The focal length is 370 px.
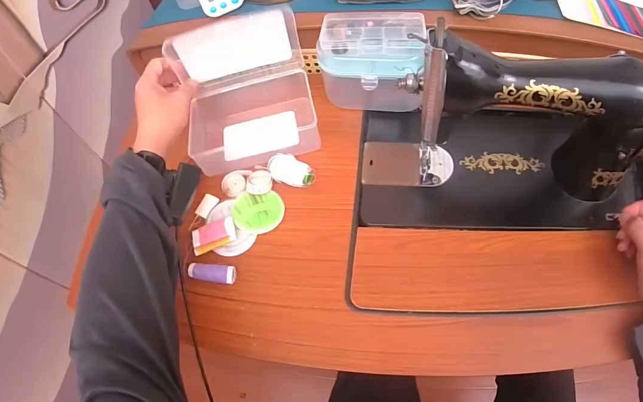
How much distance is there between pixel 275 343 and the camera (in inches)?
14.90

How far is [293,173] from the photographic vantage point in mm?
451

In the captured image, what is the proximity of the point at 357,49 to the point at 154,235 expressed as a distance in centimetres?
31.3

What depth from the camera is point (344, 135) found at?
0.490 meters

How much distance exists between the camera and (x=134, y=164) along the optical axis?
353 mm

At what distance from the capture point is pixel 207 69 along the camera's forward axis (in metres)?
0.474

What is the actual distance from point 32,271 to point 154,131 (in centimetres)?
71.1

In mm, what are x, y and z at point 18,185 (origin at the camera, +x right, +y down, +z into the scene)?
(-755, -25, 701)

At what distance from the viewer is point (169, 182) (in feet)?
1.291

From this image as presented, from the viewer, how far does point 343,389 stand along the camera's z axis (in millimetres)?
552

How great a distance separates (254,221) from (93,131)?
0.790 metres

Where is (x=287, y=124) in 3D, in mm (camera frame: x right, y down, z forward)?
(-48, -106, 513)

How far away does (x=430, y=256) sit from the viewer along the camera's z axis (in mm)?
402

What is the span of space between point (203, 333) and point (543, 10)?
62.9cm

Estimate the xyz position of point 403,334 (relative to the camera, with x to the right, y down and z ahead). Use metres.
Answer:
(0.084, 0.140, 0.364)

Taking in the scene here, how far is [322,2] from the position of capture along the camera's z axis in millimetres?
503
